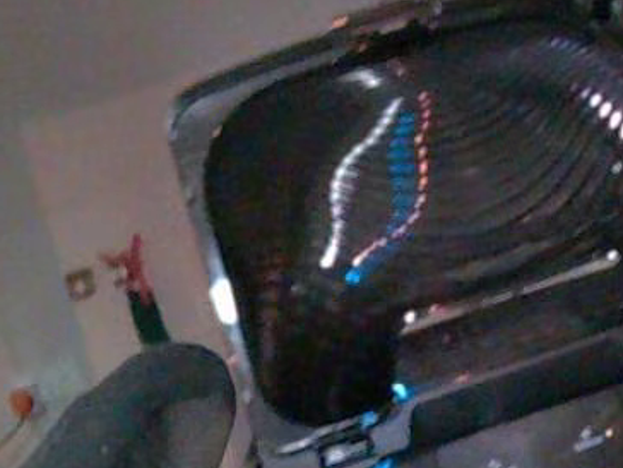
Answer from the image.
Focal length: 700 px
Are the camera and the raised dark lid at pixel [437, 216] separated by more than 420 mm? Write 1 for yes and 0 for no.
1

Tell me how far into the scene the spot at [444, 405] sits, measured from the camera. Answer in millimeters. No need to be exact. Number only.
607

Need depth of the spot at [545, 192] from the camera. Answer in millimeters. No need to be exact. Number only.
619

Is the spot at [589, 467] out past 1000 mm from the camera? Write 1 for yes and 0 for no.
0

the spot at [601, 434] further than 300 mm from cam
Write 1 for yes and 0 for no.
1

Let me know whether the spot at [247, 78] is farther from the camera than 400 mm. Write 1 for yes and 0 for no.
1

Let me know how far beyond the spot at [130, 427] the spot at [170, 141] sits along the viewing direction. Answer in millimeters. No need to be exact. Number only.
643

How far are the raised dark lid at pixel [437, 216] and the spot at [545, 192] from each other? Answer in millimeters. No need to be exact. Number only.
102

